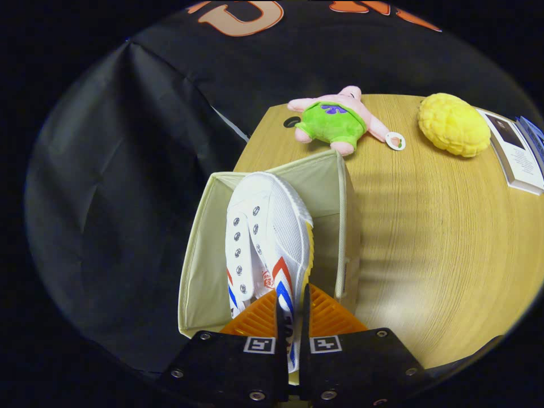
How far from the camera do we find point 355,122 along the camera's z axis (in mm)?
352

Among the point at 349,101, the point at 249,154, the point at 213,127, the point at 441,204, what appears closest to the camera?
the point at 441,204

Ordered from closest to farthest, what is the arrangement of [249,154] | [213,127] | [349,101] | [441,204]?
1. [441,204]
2. [349,101]
3. [249,154]
4. [213,127]

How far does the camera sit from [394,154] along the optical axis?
341mm

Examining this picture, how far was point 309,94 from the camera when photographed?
2.351ft

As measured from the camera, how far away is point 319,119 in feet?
1.23

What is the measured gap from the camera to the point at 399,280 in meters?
0.26

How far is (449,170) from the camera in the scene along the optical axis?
0.816 feet

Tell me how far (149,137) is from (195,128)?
25.0 centimetres

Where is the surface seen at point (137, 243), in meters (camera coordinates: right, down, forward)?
(-0.603, 0.187, 0.651)

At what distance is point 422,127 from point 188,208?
3.151ft

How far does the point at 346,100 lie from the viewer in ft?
1.20

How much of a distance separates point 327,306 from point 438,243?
30.1 centimetres

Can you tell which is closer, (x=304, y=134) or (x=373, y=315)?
(x=373, y=315)

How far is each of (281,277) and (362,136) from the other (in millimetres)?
439

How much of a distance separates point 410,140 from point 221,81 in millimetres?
891

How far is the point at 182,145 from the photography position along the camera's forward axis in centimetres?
80.1

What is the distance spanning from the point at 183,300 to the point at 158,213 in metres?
0.64

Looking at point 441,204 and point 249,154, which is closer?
point 441,204

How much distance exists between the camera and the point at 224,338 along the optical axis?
65mm

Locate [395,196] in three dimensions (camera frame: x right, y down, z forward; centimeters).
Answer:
(24.8, -2.1, 31.6)

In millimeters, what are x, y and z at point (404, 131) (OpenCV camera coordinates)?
(321, -216, 344)

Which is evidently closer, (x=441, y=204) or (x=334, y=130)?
(x=441, y=204)
